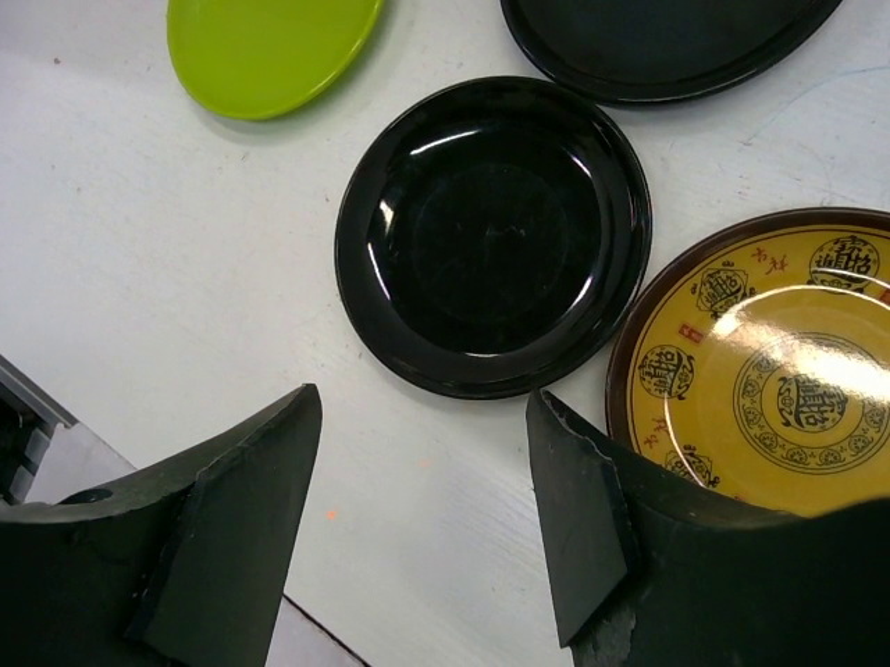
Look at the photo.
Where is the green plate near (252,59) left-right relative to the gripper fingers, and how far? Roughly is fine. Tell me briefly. About 11 centimeters left, I think.
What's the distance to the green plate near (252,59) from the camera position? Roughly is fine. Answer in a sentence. The camera is 32 centimeters from the green plate near (252,59).
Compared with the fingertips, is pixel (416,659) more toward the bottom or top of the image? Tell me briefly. Pixel (416,659) is nearer the bottom of the image than the fingertips.
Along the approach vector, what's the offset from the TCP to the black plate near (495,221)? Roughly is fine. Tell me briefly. The black plate near (495,221): 13 centimeters.
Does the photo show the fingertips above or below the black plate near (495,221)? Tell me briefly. The fingertips appear below the black plate near (495,221) in the photo.
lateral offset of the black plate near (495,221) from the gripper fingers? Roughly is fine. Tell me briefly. Approximately 3 centimeters right.
